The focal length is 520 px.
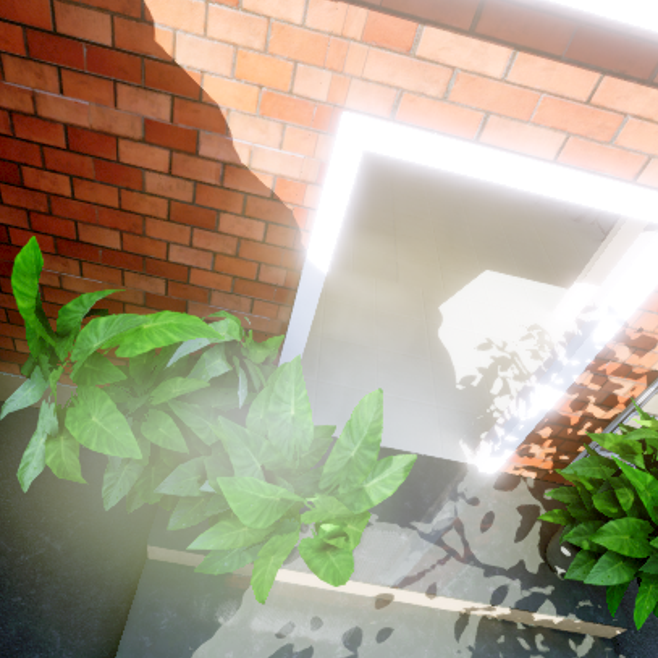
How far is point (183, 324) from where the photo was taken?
2.01 metres

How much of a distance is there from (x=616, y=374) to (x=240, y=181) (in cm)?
246

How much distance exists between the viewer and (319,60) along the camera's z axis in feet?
6.89

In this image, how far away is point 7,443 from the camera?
3464mm

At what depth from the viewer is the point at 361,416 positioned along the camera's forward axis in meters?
1.71

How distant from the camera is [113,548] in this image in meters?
3.14

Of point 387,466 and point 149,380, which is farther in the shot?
point 149,380

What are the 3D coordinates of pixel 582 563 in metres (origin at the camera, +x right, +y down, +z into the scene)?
(1.34, 1.25, 2.76)

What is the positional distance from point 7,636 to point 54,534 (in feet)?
1.90

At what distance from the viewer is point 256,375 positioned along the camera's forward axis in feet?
7.85

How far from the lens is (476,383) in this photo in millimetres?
4543

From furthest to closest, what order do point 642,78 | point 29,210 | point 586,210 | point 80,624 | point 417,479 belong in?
point 586,210, point 417,479, point 80,624, point 29,210, point 642,78

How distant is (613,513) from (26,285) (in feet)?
9.39

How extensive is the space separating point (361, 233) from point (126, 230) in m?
3.60

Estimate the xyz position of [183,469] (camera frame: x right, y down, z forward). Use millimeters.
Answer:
(-637, 615, 2213)

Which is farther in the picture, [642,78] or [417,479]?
[417,479]

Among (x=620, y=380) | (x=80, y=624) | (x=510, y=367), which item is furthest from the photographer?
(x=510, y=367)

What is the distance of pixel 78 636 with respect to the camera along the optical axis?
2.77 metres

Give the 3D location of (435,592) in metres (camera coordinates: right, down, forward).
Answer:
(0.64, 1.59, 3.09)

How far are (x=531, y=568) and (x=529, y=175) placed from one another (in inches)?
98.4

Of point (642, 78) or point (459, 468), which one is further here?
point (459, 468)

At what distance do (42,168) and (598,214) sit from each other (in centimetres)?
726

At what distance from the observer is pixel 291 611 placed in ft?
9.83
